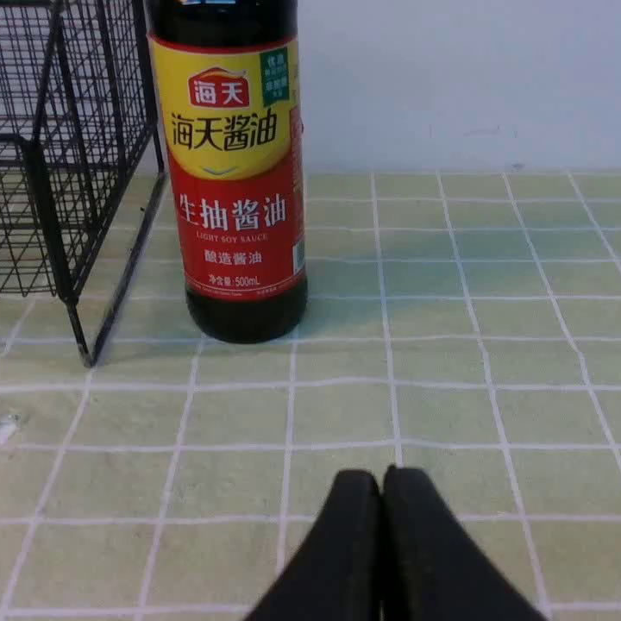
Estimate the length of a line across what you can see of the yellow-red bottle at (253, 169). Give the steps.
True size ≈ 5.8 cm
Opposite edges: (170, 173), (301, 168)
Size in the image = √((301 − 170)² + (173 − 168)²) = 131 px
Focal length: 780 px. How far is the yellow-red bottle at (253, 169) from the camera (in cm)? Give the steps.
Distance = focal length × true size / size in the image = 780 × 5.8 / 131 = 34.5 cm
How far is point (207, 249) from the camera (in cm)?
36.2
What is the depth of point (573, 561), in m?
0.29
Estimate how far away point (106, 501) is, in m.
0.32
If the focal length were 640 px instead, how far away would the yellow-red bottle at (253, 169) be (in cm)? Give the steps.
Distance = focal length × true size / size in the image = 640 × 5.8 / 131 = 28.3 cm
